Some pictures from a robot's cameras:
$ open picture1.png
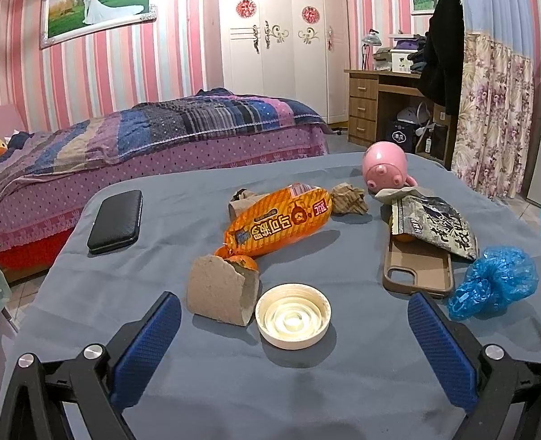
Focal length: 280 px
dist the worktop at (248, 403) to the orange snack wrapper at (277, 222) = 20.7 cm.
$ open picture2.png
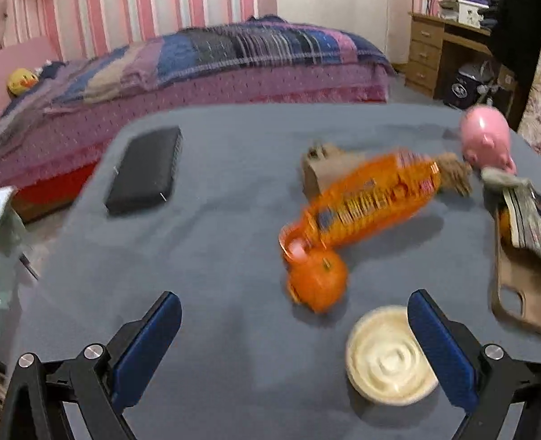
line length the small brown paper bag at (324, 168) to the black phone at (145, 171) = 20.4 cm.
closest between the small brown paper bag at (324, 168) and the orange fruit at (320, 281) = The orange fruit.
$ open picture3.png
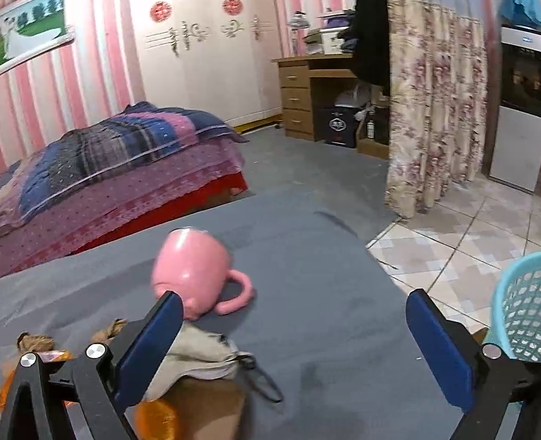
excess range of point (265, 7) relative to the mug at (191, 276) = 213.3 cm.
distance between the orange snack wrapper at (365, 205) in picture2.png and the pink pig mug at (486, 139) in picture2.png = 20.1 cm.
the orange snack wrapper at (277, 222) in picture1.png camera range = 32.8 cm.
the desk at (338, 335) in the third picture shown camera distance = 23.2 cm.
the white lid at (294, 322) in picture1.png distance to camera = 22.0 cm.
